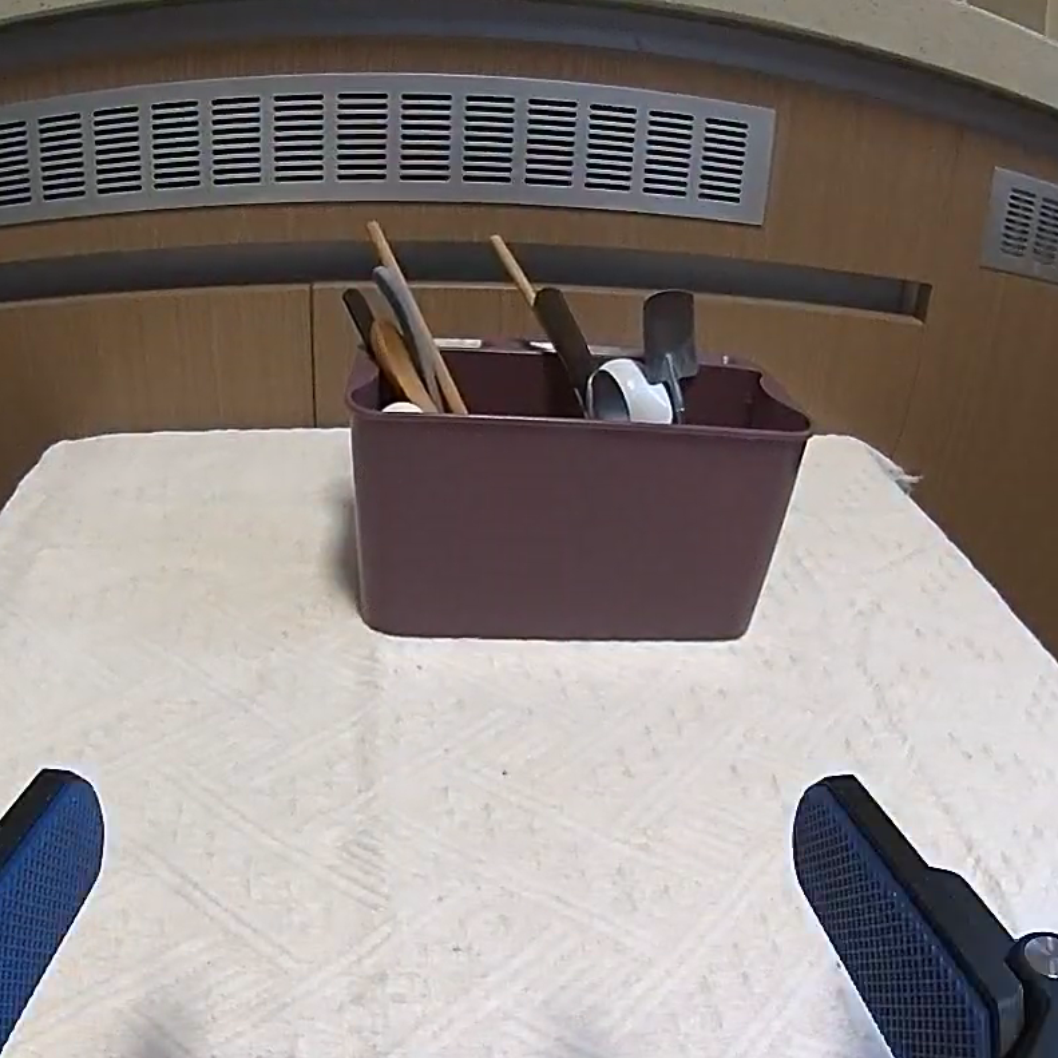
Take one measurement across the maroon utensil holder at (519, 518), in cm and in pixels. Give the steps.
Actual size: about 17.8 cm
Opposite edges: (355, 489), (790, 498)
Size in pixels = sqrt((790 - 355)^2 + (498 - 489)^2) = 435 px
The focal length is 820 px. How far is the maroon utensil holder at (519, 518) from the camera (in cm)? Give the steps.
Depth = focal length * actual size / size in pixels = 820 * 17.8 / 435 = 33.6 cm
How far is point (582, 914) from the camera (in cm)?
23.8
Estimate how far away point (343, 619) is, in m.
0.36
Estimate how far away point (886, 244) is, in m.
0.49
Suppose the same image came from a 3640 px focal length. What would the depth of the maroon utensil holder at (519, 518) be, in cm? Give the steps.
Depth = focal length * actual size / size in pixels = 3640 * 17.8 / 435 = 148.9 cm
